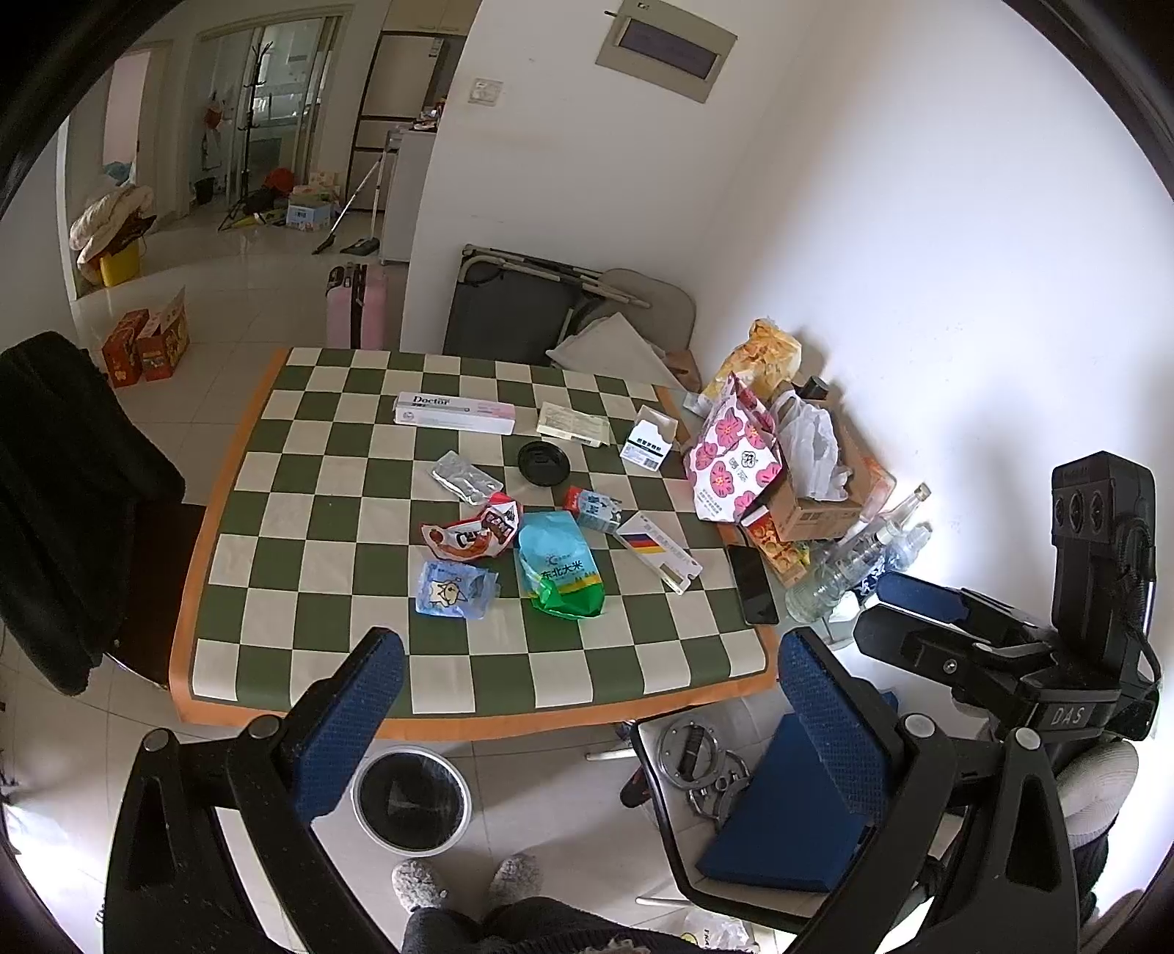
If a cover slid in from the right edge of the image, would the black lid be hidden after or before the phone?
[A] after
[B] before
-> A
If the black lid tows the phone behind it, which way is the pair heading in the image, right or left?
[A] right
[B] left
-> B
